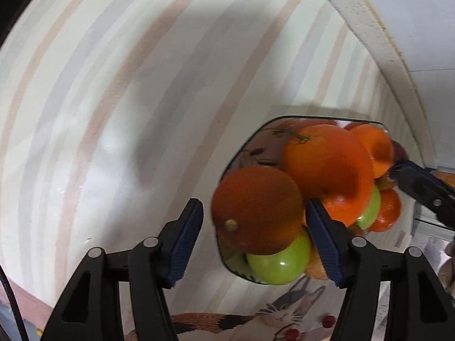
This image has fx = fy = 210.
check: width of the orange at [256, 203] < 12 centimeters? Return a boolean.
True

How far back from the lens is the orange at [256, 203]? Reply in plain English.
The orange at [256, 203] sits 9.9 centimeters from the camera.

